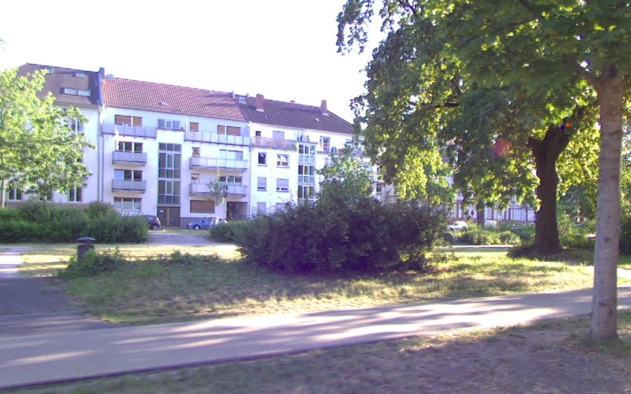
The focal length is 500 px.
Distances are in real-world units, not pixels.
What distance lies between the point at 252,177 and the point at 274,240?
4726cm

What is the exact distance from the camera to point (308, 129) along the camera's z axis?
6185 cm

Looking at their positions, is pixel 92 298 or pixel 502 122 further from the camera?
pixel 502 122

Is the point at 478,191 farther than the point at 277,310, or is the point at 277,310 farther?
the point at 478,191

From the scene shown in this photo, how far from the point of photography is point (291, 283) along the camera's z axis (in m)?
8.67

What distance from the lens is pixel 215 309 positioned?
678 cm

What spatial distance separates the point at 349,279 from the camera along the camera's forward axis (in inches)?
365

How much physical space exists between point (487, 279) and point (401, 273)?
175cm

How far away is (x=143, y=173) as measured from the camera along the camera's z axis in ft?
167

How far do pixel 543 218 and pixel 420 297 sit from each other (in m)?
11.3

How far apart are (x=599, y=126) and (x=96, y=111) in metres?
50.6

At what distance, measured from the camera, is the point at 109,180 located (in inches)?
1935

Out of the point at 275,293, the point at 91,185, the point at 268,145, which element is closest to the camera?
the point at 275,293

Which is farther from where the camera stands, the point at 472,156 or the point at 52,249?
the point at 52,249

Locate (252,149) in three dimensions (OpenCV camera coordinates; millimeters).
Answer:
(-7223, -5194, 56493)

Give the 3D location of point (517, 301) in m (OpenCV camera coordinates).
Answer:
(3.29, 1.64, 8.18)

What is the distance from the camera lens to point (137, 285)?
7822mm

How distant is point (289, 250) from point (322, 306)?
2462 millimetres

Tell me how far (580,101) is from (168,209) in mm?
49565

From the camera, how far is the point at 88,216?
2676 centimetres

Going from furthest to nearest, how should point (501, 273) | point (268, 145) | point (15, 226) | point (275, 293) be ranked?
point (268, 145)
point (15, 226)
point (501, 273)
point (275, 293)

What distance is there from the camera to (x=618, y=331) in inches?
237

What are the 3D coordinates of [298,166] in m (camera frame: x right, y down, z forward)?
(-2.24, -3.66, 63.71)
